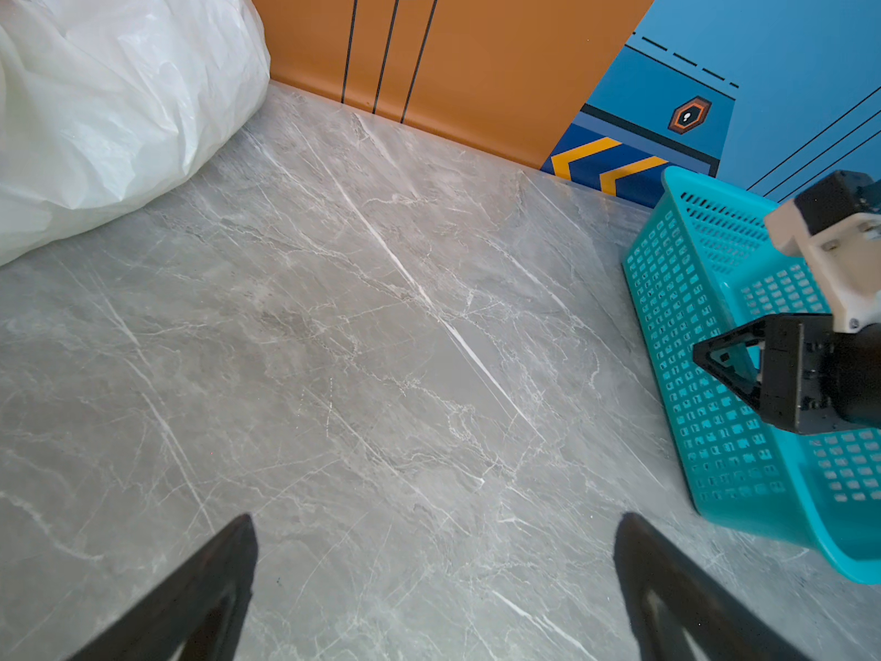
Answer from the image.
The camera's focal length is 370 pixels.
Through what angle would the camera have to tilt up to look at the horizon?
About 56 degrees

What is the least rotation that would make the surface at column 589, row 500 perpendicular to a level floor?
About 90 degrees

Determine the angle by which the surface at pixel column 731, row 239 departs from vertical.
About 13 degrees

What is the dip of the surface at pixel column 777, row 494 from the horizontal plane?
About 78 degrees

